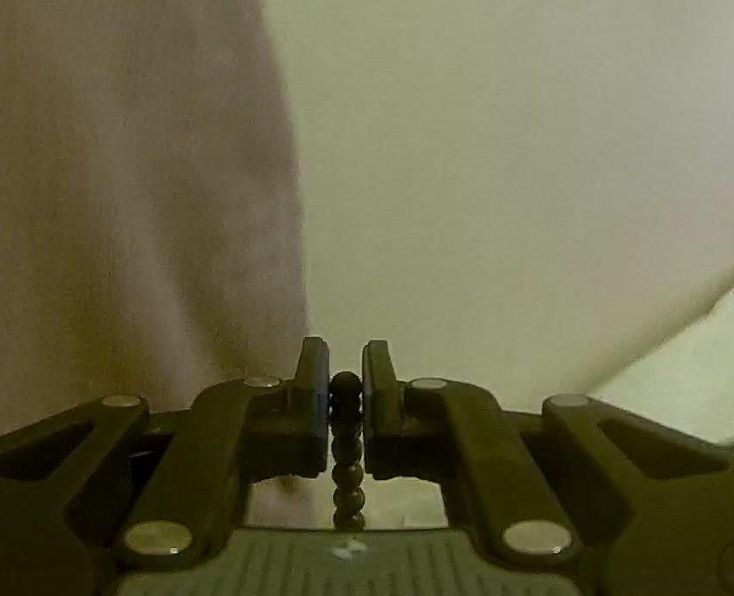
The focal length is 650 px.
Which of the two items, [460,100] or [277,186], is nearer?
[277,186]

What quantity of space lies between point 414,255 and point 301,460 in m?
0.42

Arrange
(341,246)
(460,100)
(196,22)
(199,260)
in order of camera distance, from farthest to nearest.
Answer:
(460,100), (341,246), (199,260), (196,22)

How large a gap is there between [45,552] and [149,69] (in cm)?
28.9

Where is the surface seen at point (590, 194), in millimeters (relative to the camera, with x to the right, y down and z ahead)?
(244, -107, 670)

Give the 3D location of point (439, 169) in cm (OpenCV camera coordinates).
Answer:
(5.9, -10.2, 50.9)

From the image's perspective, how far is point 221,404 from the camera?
0.10 m

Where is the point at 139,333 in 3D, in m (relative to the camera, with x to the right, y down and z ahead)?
(-0.121, 0.022, 0.333)

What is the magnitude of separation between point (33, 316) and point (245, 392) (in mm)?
241

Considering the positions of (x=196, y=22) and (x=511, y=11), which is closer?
(x=196, y=22)

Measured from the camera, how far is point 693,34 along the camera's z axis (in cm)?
77.5

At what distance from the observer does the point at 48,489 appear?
0.226 ft

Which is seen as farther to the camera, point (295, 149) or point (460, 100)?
point (460, 100)

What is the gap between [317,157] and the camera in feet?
1.40

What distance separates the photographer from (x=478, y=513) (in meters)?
0.07

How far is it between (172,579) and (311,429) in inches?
1.71

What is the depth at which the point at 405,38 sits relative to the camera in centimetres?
44.9

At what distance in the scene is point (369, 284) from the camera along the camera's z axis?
1.604 feet

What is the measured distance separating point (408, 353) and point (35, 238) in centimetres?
33.2

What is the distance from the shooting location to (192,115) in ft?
1.06

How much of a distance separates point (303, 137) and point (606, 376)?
584mm

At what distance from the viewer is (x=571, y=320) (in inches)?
28.08

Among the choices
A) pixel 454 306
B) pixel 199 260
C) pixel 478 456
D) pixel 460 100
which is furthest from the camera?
pixel 454 306
